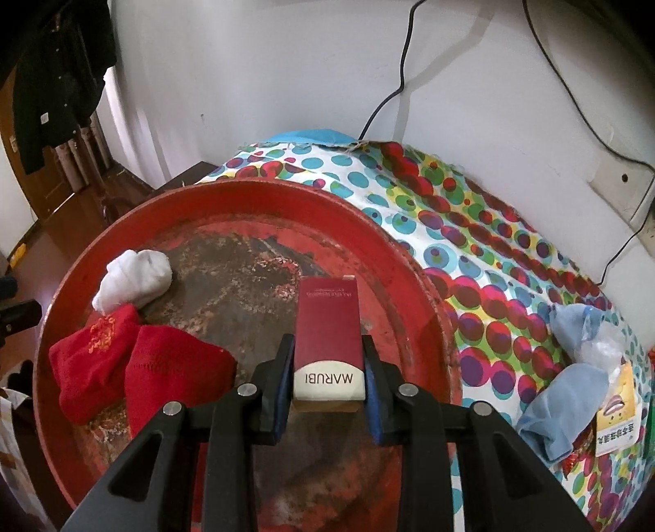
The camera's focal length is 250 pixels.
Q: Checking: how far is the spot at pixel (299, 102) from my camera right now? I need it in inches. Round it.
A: 13 in or so.
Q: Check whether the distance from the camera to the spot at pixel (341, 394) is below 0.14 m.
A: yep
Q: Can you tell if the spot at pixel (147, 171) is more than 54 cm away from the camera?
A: yep
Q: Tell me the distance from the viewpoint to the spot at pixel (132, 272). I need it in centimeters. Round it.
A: Somewhere near 15 cm.
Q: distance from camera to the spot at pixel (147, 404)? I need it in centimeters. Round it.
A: Somewhere near 9 cm.
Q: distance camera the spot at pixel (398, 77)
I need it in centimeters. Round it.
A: It's 23 cm away.
